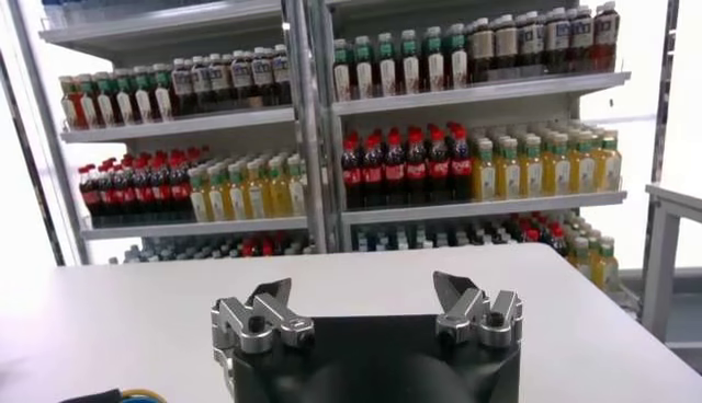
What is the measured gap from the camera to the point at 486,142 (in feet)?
3.713

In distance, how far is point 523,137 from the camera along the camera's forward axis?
3.705ft

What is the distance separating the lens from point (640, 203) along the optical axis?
1501mm

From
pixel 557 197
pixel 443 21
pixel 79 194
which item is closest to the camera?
pixel 557 197

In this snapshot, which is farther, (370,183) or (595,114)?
(595,114)

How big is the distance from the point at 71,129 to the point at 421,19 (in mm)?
1337

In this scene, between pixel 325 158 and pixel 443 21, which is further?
pixel 443 21

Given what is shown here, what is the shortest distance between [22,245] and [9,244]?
3.30 inches

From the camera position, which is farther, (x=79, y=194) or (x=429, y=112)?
(x=79, y=194)

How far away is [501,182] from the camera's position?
1.145 metres

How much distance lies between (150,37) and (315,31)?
71.1 centimetres

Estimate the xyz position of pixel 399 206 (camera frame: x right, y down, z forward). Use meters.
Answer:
(0.148, 0.003, 1.201)

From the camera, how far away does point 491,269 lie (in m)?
0.570

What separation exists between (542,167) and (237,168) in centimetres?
98.9

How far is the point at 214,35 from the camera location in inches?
54.49

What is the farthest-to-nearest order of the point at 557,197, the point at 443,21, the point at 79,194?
the point at 79,194
the point at 443,21
the point at 557,197

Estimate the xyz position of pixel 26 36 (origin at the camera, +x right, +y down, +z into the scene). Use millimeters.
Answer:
(-1699, -875, 1875)

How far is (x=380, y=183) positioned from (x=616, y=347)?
0.875 m

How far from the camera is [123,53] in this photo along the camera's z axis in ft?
5.031

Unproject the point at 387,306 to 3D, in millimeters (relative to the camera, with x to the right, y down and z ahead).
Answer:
(46, 141, 510)

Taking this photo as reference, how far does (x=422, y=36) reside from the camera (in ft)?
3.812

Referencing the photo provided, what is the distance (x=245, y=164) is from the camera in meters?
1.290

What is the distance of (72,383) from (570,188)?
49.47 inches
